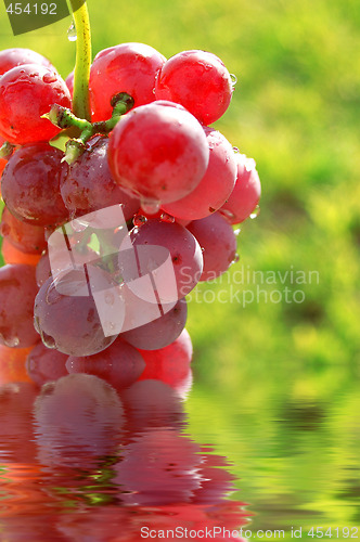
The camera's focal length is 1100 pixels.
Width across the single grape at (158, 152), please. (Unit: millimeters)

About 21mm.

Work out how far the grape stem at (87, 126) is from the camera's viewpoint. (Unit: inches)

Looks like 9.9in.

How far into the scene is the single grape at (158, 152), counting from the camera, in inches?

Somewhere near 8.9in.

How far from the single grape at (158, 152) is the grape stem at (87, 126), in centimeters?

Best guess: 3.2cm.

